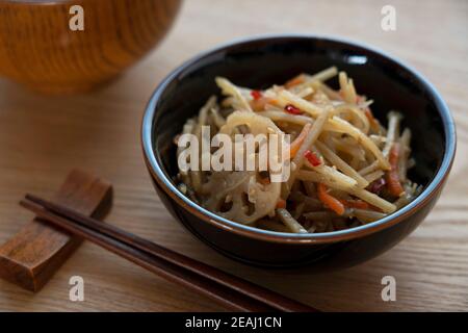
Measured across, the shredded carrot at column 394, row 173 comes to 0.5 centimetres.
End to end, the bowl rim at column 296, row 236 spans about 11.5 centimetres.
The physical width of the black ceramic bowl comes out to 12.9 centimetres.
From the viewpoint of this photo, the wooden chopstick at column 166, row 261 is 39.4 centimetres away.
